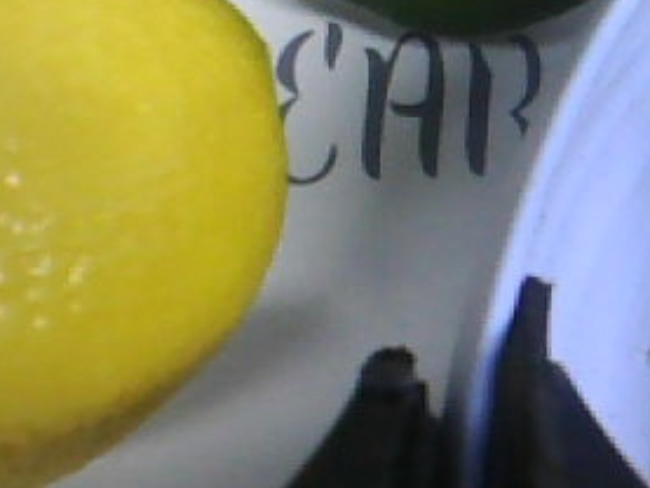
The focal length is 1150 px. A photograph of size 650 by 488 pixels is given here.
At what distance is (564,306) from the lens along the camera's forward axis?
0.529ft

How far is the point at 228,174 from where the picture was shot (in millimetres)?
146

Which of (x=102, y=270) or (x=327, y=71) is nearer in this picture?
(x=102, y=270)

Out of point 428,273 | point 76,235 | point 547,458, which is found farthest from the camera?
point 428,273

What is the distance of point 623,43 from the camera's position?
157 mm

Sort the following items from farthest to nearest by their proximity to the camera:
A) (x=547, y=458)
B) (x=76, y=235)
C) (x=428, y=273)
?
(x=428, y=273) → (x=76, y=235) → (x=547, y=458)

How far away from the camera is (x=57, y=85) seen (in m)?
0.134

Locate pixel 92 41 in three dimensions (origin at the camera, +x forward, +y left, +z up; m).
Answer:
(0.137, 0.026, 0.024)

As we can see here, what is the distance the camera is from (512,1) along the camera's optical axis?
7.44 inches

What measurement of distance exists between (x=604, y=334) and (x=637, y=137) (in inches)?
1.19

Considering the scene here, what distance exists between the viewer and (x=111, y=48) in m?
0.137

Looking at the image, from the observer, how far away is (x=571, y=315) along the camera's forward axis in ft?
0.532

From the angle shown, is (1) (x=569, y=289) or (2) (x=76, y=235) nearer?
(2) (x=76, y=235)

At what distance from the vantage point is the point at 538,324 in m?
0.118

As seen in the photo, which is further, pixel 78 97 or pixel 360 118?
pixel 360 118

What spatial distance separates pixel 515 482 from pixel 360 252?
0.103 meters

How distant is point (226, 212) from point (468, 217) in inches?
3.07

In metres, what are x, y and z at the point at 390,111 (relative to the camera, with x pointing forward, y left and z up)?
(0.214, -0.012, 0.025)

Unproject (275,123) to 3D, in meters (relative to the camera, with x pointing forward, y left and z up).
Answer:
(0.157, 0.007, 0.016)

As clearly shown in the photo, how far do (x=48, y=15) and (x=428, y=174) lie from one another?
93 mm

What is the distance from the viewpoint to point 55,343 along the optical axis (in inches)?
5.20

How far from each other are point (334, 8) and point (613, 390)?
3.62 inches

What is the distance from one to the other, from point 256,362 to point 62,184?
64 mm
